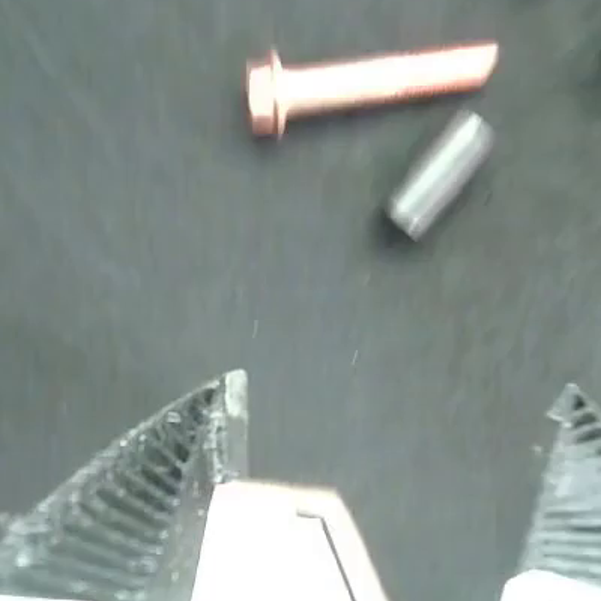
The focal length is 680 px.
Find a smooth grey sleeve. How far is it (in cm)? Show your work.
Pixel: (440, 175)
Edges: (398, 229), (484, 119)
Span in the image = sqrt((484 - 398)^2 + (229 - 119)^2) = 140 px
Real span: about 4.5 cm
Depth = focal length * real span / span in the image = 680 * 4.5 / 140 = 21.9 cm
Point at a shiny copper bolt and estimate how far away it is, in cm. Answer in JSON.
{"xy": [371, 80], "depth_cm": 21.2}
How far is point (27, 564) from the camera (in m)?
0.082
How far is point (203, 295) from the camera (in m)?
0.222
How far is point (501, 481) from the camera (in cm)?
23.2
